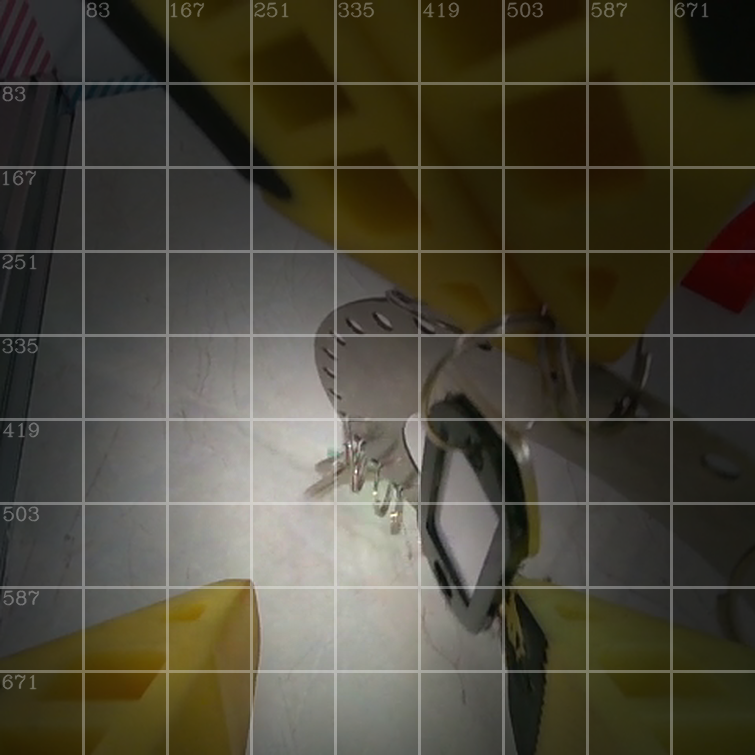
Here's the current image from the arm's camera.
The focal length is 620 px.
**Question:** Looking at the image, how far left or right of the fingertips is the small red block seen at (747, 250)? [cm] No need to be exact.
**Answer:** Centering the tool tip on the small red block seen at (747, 250) calls for a sideways translation of 18 centimetres right.

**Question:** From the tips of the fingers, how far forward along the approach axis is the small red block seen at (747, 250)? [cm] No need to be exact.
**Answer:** The gripper's remaining advance to be level with the small red block seen at (747, 250) is 22 centimetres.

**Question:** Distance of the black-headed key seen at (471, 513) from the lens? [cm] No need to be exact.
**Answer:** Along the camera's viewing axis, the black-headed key seen at (471, 513) is 9 centimetres out.

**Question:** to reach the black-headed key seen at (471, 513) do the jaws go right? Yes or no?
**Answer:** Yes.

